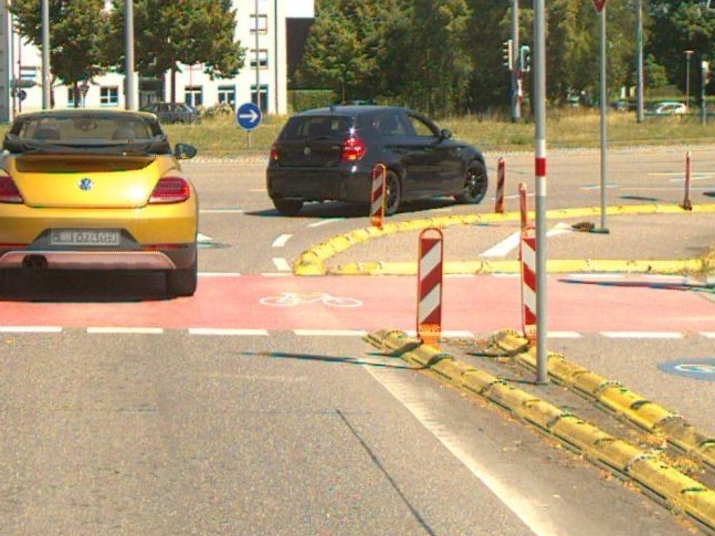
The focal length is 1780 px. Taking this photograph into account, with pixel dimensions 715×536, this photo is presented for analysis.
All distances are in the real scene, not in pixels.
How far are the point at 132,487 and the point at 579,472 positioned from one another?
192 cm

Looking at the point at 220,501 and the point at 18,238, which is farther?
the point at 18,238

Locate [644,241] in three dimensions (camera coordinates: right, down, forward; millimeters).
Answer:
(3146, -293, 20241)

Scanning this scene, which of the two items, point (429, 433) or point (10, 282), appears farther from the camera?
point (10, 282)

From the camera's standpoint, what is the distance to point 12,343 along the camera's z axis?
1131cm

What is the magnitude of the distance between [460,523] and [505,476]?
94 cm

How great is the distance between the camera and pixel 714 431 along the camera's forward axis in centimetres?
878

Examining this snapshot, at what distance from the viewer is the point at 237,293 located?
1452 cm

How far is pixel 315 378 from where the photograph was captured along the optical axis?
33.5 ft

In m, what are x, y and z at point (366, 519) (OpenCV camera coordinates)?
(0.02, 0.90, 6.87)

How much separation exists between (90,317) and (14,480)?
5384 millimetres

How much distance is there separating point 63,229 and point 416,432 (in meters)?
5.25

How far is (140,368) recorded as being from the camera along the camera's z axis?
10347 millimetres

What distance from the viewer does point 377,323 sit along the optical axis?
12810 millimetres

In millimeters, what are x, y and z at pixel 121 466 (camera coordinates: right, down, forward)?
(-998, 800, 7553)

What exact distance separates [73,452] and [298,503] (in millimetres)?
1245

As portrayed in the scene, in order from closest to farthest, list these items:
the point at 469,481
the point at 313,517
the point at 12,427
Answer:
1. the point at 313,517
2. the point at 469,481
3. the point at 12,427

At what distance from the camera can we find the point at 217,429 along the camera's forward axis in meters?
8.56

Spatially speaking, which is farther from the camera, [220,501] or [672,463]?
[672,463]

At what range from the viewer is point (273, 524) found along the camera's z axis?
263 inches

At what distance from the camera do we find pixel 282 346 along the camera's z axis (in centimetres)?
1148

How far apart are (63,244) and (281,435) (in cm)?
522

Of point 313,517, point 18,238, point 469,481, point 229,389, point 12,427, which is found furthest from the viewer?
point 18,238
